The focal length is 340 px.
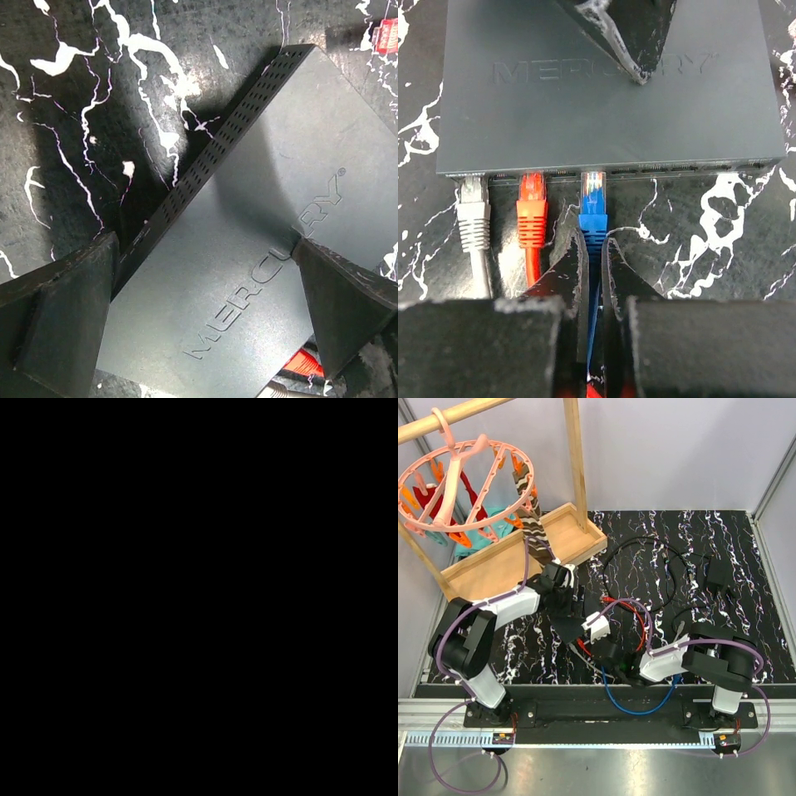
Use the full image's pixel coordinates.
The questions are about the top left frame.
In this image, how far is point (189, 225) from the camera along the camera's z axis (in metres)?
0.132

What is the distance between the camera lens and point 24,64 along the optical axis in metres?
0.125

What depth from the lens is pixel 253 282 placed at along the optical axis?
0.491 feet

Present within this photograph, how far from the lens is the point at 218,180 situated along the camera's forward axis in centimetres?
12.8

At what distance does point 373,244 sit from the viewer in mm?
157

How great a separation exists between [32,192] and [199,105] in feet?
0.252

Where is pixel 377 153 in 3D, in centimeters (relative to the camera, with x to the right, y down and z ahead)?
(7.4, -1.9, 13.9)

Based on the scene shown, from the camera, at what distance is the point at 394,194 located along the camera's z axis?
5.85 inches

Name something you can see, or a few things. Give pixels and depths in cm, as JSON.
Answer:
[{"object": "switch", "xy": [284, 207], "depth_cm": 13.9}]

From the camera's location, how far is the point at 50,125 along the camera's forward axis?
13.4cm

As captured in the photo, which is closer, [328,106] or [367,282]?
[367,282]

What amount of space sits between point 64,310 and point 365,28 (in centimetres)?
15.9

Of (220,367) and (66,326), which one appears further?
(220,367)

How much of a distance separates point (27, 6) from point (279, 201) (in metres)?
0.114

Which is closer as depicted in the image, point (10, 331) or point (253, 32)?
point (10, 331)

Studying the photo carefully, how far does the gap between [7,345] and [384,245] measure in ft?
0.511

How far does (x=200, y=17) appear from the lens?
131mm

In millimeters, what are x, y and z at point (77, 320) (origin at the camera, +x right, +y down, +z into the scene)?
(-36, 36, 103)
